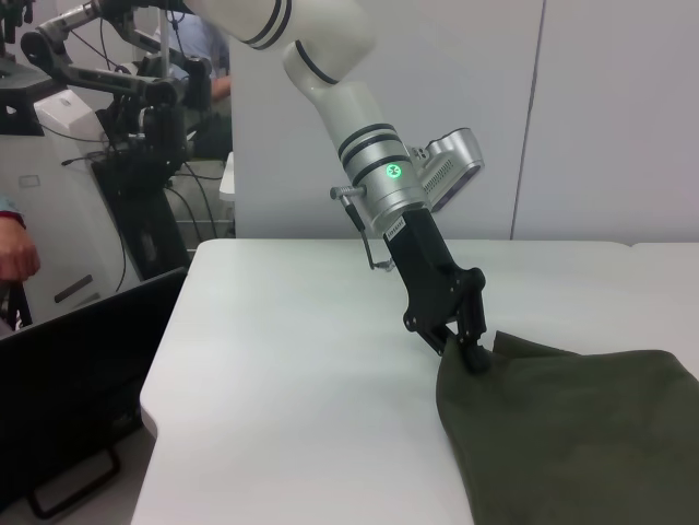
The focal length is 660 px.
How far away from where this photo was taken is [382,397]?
1.792 ft

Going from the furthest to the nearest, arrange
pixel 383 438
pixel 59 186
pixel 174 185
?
1. pixel 174 185
2. pixel 59 186
3. pixel 383 438

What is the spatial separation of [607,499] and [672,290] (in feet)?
1.379

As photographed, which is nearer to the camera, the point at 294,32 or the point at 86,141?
the point at 294,32

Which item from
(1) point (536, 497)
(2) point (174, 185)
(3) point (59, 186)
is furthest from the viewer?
(2) point (174, 185)

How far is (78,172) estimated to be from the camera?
6.085ft

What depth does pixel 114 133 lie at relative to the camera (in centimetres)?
197.6

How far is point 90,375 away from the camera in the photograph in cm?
73.1

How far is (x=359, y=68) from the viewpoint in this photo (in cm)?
85.4

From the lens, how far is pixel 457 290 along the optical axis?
52.2 cm

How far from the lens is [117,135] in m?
1.962

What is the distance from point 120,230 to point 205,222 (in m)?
0.440

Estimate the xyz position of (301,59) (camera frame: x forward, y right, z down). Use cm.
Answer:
(58.2, -4.8, -17.9)

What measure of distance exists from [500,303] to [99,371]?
451 millimetres

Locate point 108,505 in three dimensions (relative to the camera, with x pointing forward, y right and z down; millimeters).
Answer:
(707, -262, 255)

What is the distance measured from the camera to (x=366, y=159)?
571mm

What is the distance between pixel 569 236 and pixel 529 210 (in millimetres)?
76

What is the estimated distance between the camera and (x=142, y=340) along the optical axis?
0.782 m

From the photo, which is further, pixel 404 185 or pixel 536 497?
pixel 404 185

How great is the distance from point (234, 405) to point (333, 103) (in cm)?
27.3

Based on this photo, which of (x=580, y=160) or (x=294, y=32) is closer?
(x=294, y=32)

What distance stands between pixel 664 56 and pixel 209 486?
774mm

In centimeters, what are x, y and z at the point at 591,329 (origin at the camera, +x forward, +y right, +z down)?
(67.7, 23.9, 6.6)
